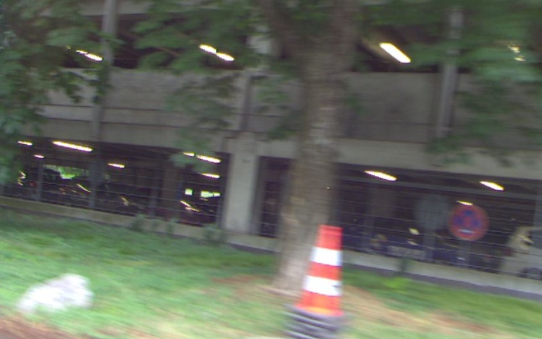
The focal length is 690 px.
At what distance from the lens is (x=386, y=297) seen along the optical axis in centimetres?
898

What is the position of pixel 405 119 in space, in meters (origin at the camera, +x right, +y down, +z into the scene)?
(2.35, -0.84, 12.17)

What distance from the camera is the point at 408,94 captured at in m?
12.3

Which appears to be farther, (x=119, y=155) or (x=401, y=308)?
(x=119, y=155)

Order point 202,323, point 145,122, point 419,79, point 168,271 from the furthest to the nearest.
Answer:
point 145,122
point 419,79
point 168,271
point 202,323

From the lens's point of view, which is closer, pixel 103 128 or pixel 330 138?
pixel 330 138

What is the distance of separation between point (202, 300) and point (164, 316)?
0.67 meters

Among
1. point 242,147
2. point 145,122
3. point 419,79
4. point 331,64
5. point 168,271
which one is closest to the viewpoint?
point 331,64

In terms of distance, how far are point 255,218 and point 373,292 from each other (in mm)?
4952

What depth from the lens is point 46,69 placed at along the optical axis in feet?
39.1

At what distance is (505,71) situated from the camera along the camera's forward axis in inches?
245

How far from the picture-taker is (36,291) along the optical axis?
785 cm

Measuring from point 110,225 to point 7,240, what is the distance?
412cm

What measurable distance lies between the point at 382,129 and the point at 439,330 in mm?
5337

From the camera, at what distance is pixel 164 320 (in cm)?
683

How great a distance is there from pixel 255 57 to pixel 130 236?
18.5ft

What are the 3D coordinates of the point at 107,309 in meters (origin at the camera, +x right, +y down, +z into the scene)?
(-1.68, 1.40, 7.12)

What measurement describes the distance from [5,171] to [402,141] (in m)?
6.74

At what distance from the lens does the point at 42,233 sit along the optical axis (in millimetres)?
12330

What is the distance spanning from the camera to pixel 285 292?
26.4 ft

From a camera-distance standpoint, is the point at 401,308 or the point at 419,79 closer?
the point at 401,308

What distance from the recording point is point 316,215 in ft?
27.2

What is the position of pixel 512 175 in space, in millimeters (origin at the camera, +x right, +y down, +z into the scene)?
(3954, 102, 11307)
